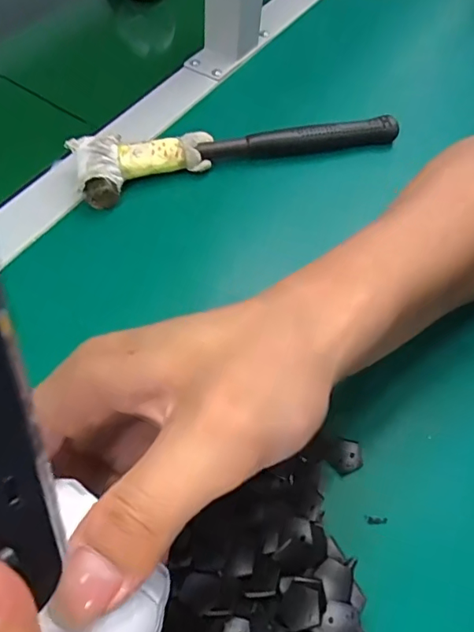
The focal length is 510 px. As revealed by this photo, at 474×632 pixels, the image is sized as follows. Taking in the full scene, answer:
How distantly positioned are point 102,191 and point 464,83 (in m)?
0.437

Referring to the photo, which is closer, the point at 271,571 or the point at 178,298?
the point at 271,571

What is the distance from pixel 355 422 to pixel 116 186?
0.727ft

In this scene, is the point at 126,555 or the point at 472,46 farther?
the point at 472,46

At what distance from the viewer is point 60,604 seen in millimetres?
126

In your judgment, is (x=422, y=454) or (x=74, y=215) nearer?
(x=422, y=454)

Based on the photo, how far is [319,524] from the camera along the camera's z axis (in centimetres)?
26.4

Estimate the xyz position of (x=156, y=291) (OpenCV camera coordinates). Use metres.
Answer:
(-0.069, -0.021, 0.434)

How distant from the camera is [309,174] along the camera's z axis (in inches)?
16.33

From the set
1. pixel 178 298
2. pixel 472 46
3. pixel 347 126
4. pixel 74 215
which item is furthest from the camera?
pixel 472 46

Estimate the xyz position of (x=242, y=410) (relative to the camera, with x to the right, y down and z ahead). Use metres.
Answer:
(0.001, 0.024, 0.135)

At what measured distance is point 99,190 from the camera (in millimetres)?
347

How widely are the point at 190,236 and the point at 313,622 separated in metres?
0.286

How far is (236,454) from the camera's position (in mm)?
134

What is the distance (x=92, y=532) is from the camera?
133 mm

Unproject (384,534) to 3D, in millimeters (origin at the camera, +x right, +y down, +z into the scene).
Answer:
(74, 109, 265)

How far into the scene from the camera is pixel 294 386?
0.495 ft

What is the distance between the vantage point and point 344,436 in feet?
0.941

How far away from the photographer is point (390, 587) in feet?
0.826

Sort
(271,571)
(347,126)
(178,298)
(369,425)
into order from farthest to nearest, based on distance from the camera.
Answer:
(178,298) → (347,126) → (369,425) → (271,571)

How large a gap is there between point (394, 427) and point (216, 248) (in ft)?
0.710

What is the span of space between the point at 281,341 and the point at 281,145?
27.3 cm
